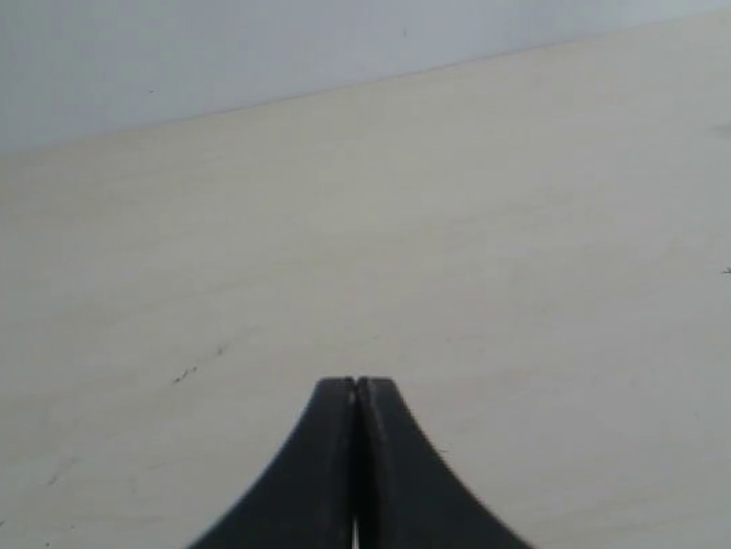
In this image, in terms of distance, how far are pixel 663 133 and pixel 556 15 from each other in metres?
0.230

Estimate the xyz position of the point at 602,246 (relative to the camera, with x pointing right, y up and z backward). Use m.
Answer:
(0.152, 0.018, -0.433)

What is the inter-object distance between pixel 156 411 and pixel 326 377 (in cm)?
9.2

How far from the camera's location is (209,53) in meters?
0.626

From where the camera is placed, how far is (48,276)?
18.38 inches

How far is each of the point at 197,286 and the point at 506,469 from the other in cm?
23.3

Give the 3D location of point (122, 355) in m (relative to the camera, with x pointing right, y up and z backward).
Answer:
(-0.143, -0.047, -0.395)

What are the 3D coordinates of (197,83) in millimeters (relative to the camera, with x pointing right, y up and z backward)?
(-162, 185, -640)

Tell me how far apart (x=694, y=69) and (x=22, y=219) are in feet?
1.999

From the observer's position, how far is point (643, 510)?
0.950ft

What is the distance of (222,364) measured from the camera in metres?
0.381

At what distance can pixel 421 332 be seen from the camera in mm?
386

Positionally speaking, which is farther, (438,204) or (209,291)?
(438,204)

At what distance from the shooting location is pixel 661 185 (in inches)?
18.99

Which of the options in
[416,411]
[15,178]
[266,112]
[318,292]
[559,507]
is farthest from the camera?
[266,112]

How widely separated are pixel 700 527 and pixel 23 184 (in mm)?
561

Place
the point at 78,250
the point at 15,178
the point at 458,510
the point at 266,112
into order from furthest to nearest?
1. the point at 266,112
2. the point at 15,178
3. the point at 78,250
4. the point at 458,510

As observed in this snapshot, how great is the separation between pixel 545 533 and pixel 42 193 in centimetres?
48.1

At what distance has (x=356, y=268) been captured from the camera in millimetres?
439

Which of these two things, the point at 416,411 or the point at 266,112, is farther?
the point at 266,112

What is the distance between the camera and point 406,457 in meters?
0.089

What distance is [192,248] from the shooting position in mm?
478

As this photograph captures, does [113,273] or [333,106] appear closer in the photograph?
[113,273]
